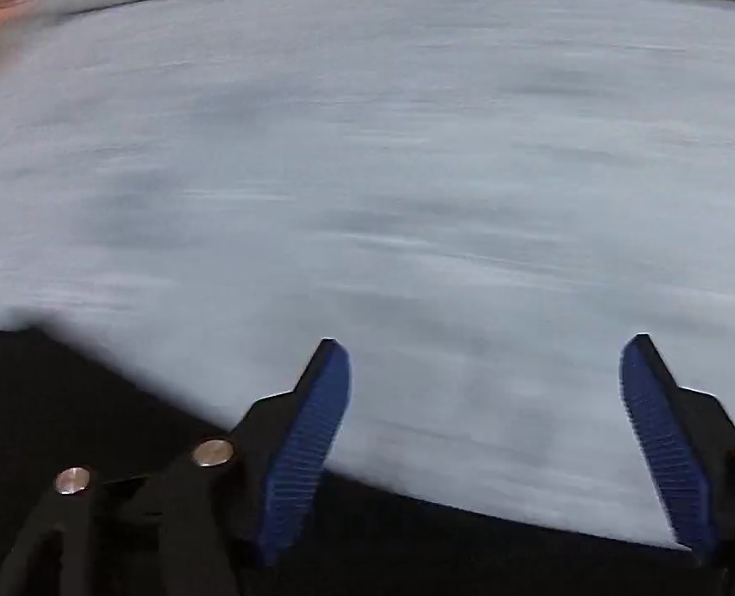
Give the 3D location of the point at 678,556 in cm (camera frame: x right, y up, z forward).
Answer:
(13.2, -12.7, 18.8)

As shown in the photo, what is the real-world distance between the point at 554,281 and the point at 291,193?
0.207m

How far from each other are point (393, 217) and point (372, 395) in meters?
0.136

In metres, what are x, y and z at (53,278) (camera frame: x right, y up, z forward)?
(-0.269, 0.005, 0.383)

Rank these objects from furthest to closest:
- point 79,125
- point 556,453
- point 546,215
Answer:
point 79,125
point 546,215
point 556,453

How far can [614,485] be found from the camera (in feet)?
0.717

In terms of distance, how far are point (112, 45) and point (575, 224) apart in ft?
2.586

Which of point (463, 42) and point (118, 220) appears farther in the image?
point (463, 42)

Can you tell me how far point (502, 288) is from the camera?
0.305m

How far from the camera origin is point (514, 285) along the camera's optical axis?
0.304m

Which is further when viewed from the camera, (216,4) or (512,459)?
(216,4)

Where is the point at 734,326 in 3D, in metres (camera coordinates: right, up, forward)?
(0.212, -0.024, 0.251)

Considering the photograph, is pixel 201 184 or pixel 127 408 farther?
pixel 201 184

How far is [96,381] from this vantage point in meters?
0.299

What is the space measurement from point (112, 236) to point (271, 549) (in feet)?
1.272

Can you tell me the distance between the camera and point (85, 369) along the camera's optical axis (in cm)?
30.5

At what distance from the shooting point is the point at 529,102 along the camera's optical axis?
0.426 meters

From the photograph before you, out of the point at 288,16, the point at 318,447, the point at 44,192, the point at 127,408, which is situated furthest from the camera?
the point at 288,16

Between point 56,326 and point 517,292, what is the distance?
13.18 inches

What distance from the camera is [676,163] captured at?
34.4cm

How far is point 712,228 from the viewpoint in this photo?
0.299 metres

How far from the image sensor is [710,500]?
6.4 cm

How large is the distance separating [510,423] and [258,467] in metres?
0.190
